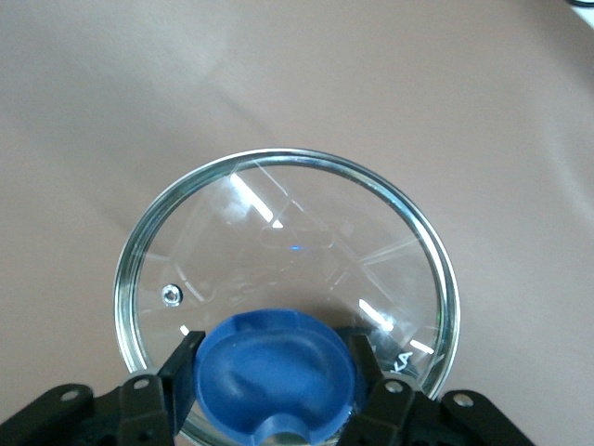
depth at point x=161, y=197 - 17.6cm
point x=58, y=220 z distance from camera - 39.0cm
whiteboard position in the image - not visible
